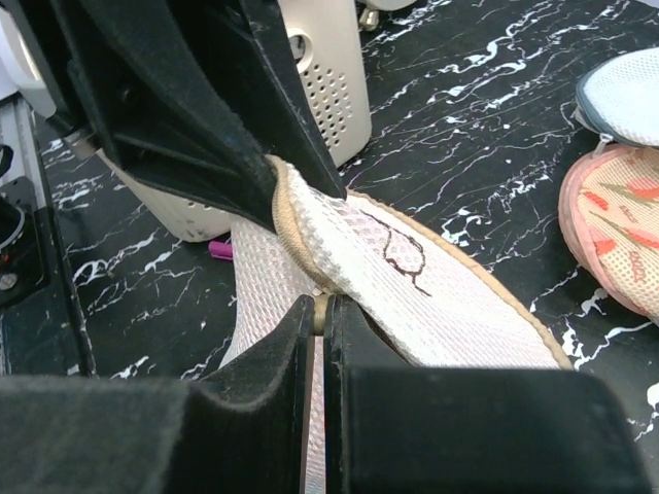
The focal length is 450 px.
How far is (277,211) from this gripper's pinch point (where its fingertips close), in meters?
0.04

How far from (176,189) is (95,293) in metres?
0.31

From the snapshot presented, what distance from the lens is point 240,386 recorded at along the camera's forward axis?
0.254 feet

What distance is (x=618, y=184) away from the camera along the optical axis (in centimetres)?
34.1

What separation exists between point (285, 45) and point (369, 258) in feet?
0.27

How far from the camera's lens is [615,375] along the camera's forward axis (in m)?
0.29

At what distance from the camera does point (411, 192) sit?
41.9 cm

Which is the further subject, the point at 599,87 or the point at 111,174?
the point at 111,174

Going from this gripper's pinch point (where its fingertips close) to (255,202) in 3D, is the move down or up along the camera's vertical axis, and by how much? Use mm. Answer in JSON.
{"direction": "up", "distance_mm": 35}

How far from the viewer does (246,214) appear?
0.571 ft

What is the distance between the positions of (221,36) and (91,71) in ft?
0.15

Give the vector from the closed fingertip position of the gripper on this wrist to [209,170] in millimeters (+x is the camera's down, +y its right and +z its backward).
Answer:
(-47, -43, -19)

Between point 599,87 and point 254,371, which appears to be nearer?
point 254,371

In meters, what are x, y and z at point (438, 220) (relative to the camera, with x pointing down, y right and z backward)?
(-0.023, 0.097, -0.394)

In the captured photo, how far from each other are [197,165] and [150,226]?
0.34 m

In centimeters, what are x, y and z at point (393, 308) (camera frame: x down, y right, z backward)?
(2.0, 2.1, -14.5)

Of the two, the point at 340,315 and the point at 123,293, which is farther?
the point at 123,293

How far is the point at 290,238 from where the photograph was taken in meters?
0.15

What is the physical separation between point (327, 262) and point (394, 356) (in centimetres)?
5.7

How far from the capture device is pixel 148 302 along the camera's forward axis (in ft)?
1.36

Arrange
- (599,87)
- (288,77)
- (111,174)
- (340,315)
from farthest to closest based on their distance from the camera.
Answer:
(111,174) > (599,87) > (288,77) > (340,315)

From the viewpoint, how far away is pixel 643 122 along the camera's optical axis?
33.3cm

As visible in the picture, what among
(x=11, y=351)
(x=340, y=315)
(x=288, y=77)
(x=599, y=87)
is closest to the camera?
(x=340, y=315)

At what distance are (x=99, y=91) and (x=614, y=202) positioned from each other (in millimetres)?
344

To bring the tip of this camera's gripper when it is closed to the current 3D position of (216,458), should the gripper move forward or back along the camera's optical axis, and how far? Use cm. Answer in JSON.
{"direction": "back", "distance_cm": 10.6}

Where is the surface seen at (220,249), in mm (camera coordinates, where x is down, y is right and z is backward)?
(2, -101, -421)

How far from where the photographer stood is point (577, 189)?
0.33 metres
